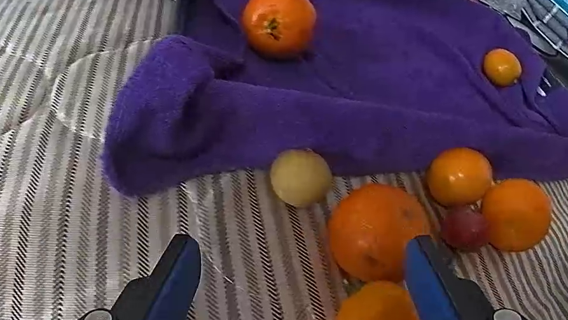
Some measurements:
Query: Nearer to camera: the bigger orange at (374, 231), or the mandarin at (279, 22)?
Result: the bigger orange
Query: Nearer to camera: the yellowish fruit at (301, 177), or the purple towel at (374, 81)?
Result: the yellowish fruit
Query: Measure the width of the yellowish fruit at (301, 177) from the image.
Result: about 1.1 inches
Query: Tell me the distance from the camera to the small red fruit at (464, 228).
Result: about 6.6 inches
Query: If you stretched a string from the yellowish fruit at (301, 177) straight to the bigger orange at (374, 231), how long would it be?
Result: about 1.5 inches
